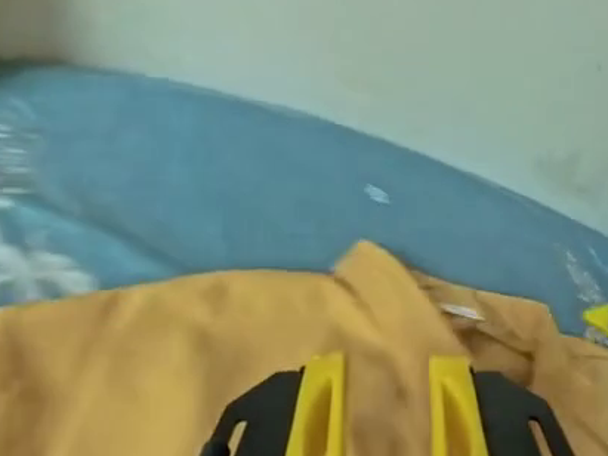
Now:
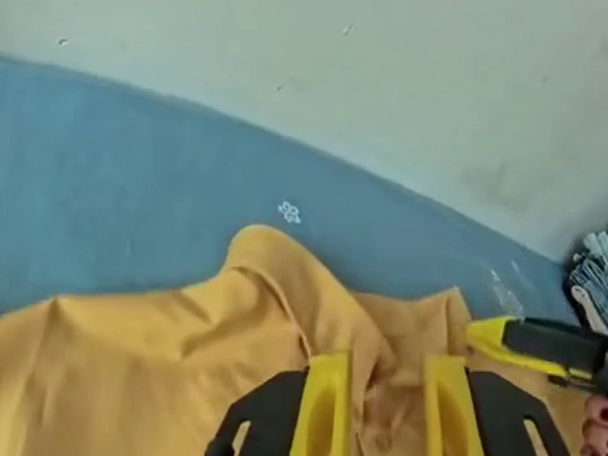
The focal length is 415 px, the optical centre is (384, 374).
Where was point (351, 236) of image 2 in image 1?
[432, 215]
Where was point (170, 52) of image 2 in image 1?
[269, 69]
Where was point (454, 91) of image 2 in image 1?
[518, 88]
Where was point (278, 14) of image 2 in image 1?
[356, 33]
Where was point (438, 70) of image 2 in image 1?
[500, 70]
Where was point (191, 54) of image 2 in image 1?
[287, 70]
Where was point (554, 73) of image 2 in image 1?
[607, 64]
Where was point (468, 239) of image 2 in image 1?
[544, 224]
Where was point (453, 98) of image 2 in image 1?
[517, 94]
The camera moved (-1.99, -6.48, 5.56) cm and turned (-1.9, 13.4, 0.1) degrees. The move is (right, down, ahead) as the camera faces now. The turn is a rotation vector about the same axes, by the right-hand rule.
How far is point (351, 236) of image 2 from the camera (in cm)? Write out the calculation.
Match in image 1: (432, 215)
Lens distortion: too large to triangulate
Estimated depth ≈ 42.8 cm
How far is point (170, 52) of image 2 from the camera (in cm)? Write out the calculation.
Match in image 1: (269, 69)
Lens distortion: too large to triangulate
Estimated depth ≈ 31.1 cm
